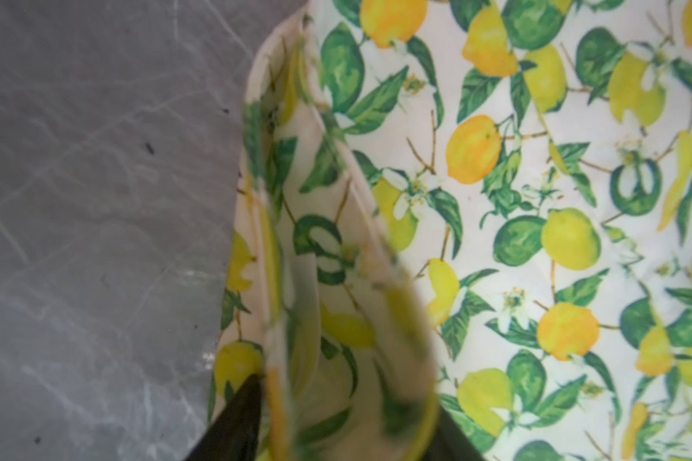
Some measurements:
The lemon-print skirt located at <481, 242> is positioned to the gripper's right.
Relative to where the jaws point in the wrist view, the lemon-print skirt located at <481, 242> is 0.04 metres up.
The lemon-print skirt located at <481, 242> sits 0.10 metres from the camera.
